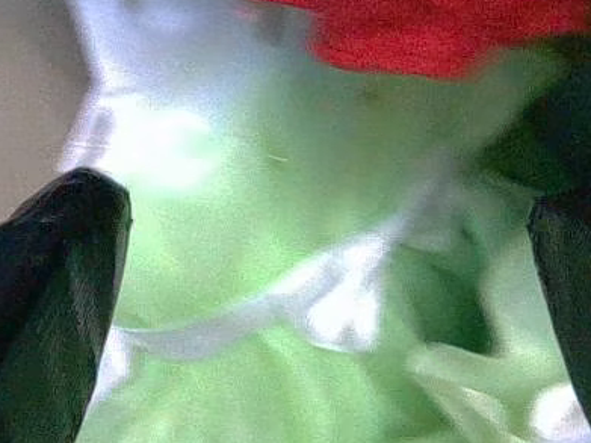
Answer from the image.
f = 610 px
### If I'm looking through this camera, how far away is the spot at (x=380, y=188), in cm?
Around 33.3 cm

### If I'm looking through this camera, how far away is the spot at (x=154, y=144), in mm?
Around 265 mm

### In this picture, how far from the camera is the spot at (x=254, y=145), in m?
Around 0.277 m

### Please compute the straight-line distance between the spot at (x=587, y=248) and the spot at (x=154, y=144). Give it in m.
Around 0.210 m

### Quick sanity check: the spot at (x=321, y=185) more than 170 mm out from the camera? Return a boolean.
True

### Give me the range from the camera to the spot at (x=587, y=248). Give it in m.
Around 0.086 m

